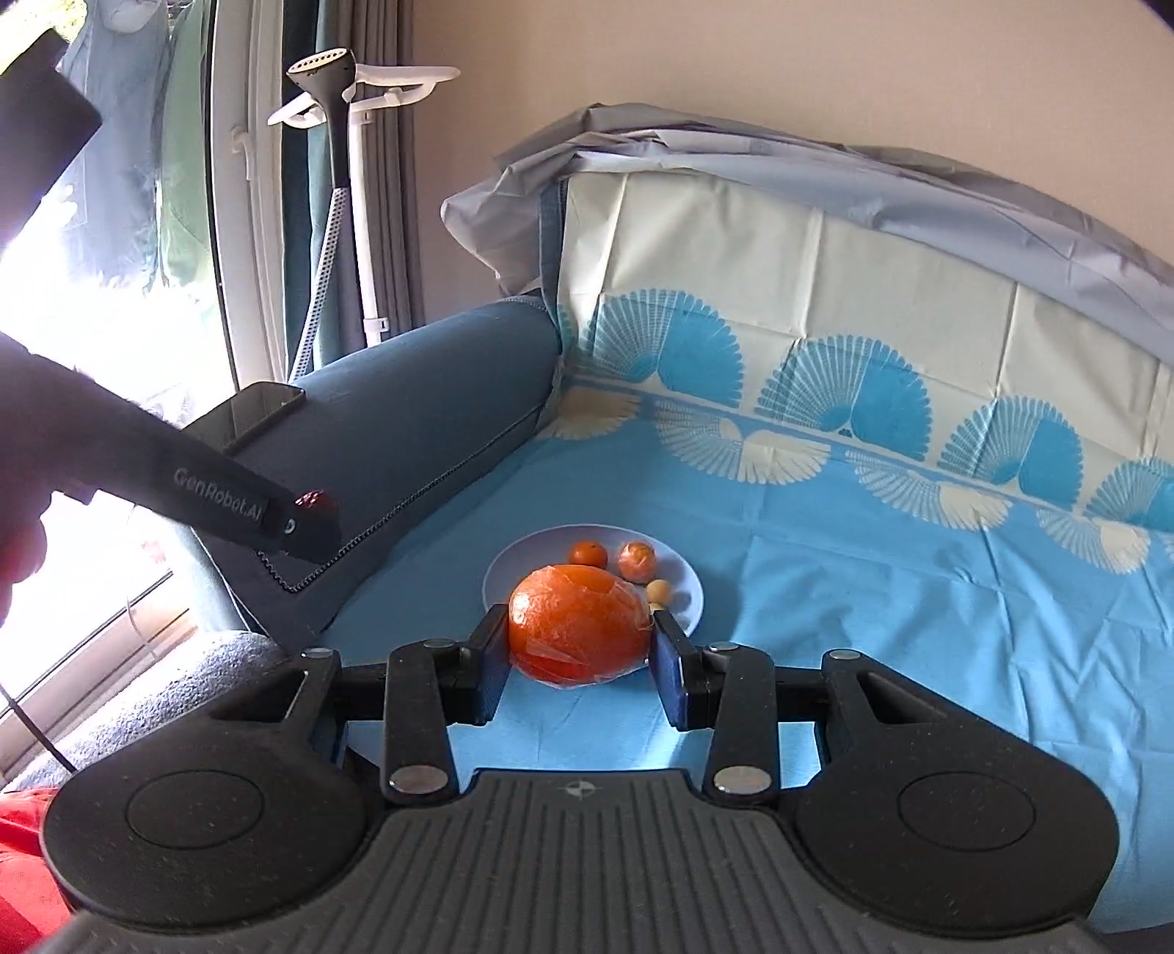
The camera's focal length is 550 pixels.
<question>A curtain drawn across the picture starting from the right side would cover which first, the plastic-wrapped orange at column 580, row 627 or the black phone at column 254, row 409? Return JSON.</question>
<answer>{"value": "the plastic-wrapped orange"}</answer>
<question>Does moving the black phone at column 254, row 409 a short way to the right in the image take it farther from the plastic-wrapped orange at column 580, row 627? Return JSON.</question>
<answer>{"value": "no"}</answer>
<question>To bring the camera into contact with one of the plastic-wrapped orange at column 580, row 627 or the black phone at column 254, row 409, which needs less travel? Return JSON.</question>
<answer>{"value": "the plastic-wrapped orange"}</answer>
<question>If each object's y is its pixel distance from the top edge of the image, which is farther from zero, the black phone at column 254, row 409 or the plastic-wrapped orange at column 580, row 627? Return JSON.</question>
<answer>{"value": "the plastic-wrapped orange"}</answer>
